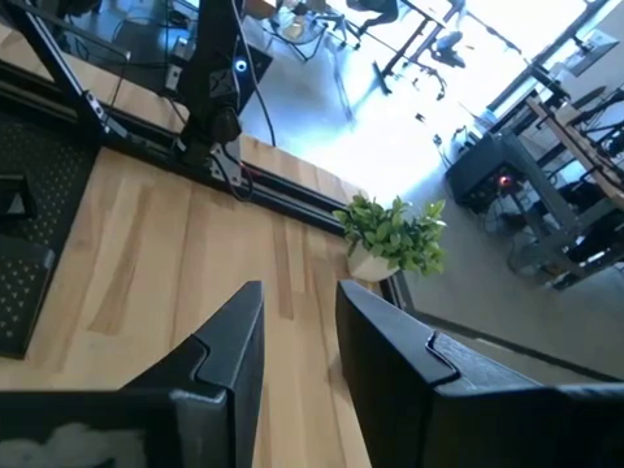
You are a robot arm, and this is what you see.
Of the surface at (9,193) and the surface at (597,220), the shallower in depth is the surface at (9,193).
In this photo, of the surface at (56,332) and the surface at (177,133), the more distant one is the surface at (177,133).
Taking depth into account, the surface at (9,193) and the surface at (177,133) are 0.27 m apart.
